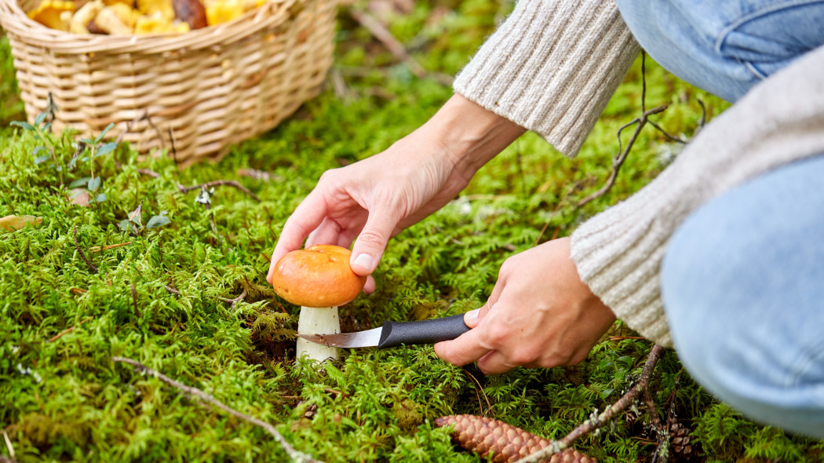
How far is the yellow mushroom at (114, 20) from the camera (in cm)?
301.4
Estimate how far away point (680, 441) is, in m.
1.831
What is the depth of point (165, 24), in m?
3.086
